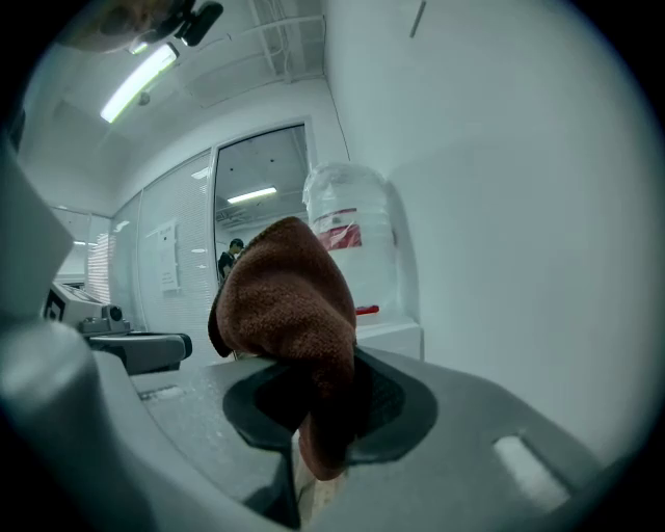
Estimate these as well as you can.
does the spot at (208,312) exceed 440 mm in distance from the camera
yep
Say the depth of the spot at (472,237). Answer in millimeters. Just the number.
181
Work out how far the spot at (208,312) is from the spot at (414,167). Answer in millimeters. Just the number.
1560
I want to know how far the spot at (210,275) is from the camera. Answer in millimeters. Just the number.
1075
